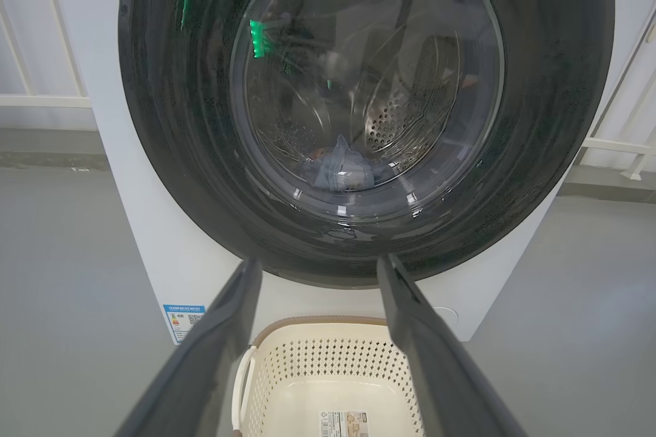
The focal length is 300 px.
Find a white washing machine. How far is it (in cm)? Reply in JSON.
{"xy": [303, 79], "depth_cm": 33.1}
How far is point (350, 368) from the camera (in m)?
0.518
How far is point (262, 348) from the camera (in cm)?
43.5
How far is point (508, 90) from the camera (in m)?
0.298
